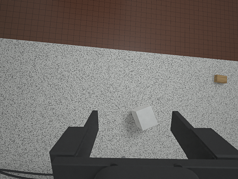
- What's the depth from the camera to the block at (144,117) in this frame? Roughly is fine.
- 34 cm.
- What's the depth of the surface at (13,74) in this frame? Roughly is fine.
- 36 cm.
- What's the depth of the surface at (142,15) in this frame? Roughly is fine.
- 134 cm.
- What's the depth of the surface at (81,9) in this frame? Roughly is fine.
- 126 cm.
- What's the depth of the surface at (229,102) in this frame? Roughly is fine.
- 45 cm.
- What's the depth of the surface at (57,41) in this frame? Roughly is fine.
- 121 cm.
